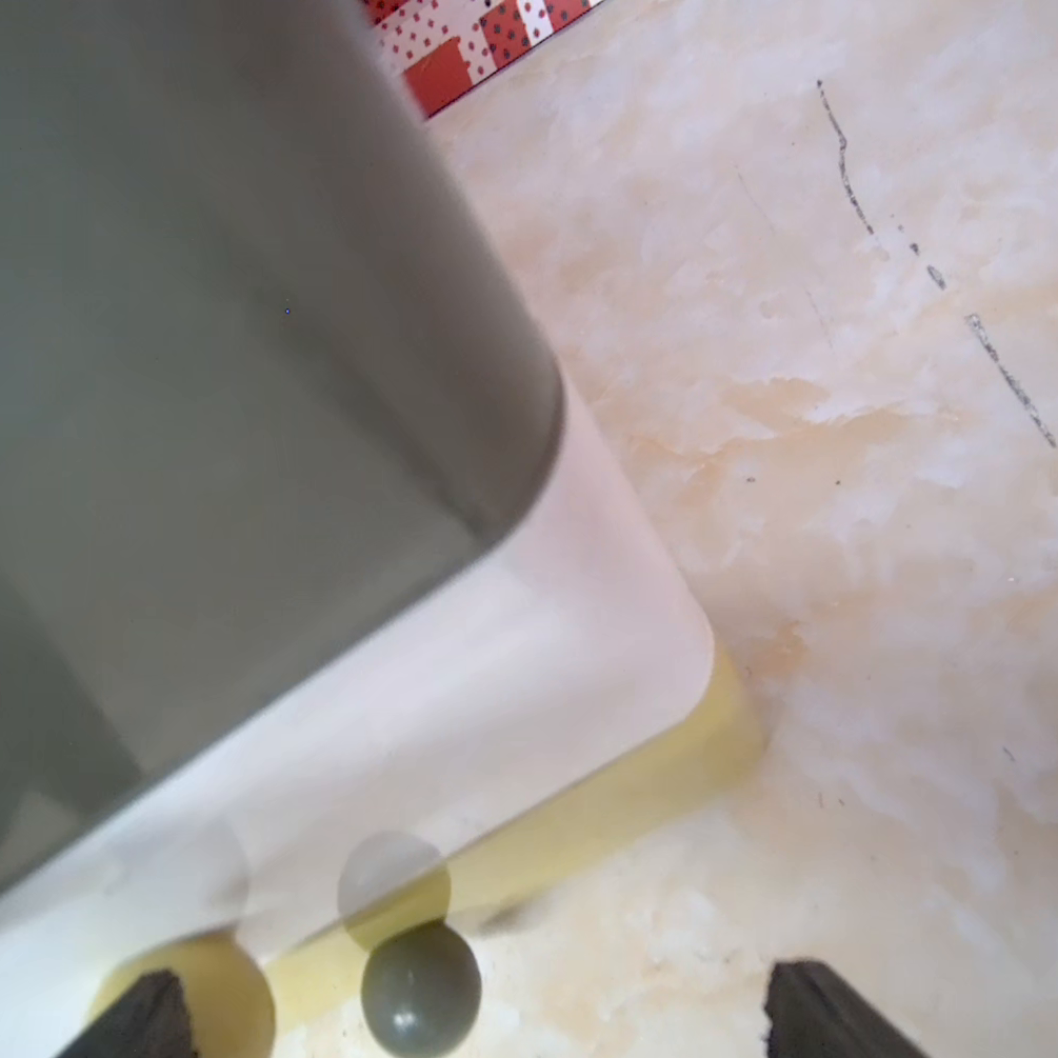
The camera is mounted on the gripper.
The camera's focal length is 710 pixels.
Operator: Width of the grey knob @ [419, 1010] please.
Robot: About 1.1 in.
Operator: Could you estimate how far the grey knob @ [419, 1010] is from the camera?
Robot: Approximately 6.2 in.
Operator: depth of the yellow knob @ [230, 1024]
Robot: Somewhere near 4.2 in.
